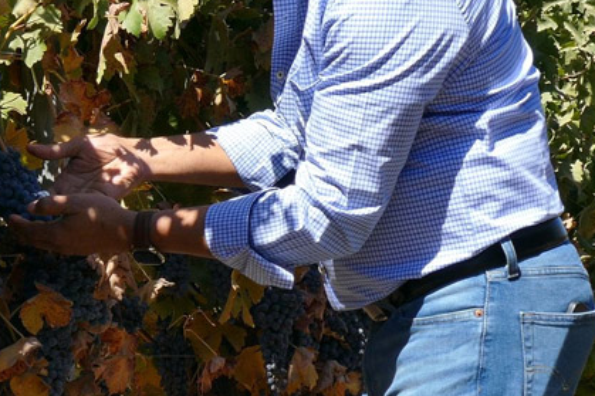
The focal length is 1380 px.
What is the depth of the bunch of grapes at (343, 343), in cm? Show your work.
Edge pixels: (356, 311), (346, 369)
Real size ≈ 20.2 cm
Size in the image = sqrt((356 - 346)^2 + (369 - 311)^2) = 59 px
Depth = focal length * real size / size in the image = 1380 * 20.2 / 59 = 472.5 cm
